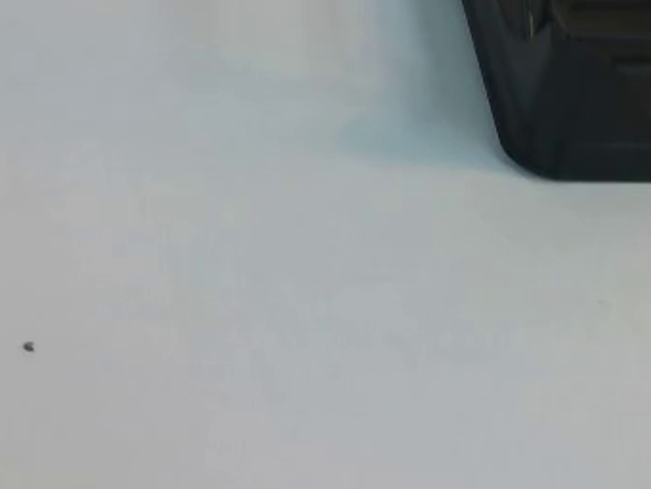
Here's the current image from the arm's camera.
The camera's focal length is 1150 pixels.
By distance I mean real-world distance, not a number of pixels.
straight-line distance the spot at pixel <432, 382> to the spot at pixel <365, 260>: 1.9 inches
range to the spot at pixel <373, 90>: 15.3 inches
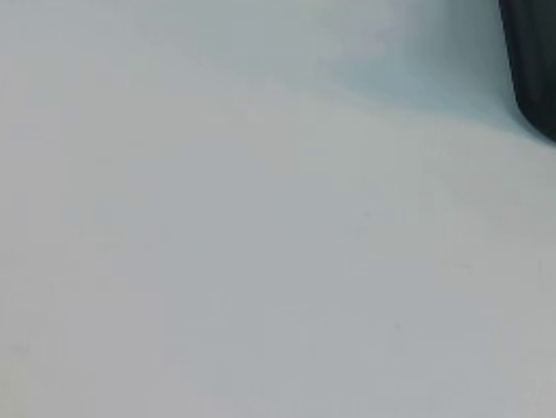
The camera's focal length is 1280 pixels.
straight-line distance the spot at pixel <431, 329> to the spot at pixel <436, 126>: 3.0 inches
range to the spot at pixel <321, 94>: 14.2 inches
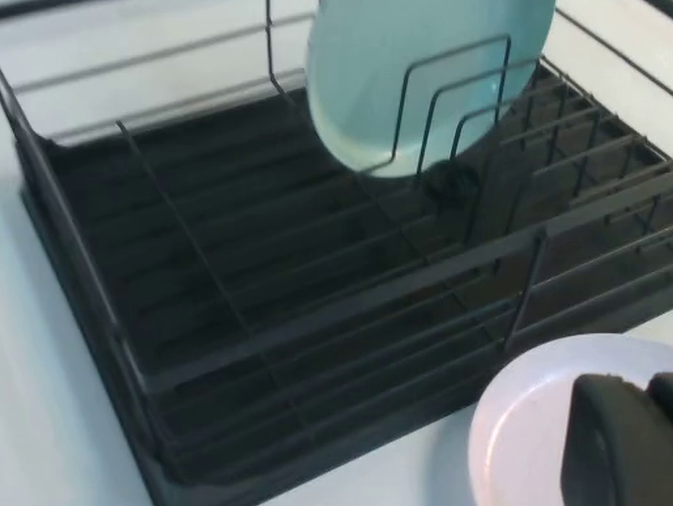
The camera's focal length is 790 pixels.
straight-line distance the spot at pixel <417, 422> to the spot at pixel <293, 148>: 9.4 inches
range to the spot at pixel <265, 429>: 16.1 inches
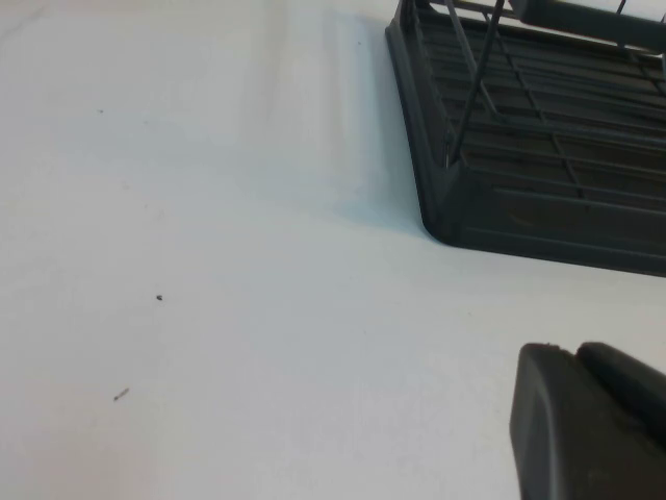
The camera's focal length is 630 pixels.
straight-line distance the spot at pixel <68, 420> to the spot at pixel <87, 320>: 2.1 inches
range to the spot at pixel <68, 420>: 9.6 inches
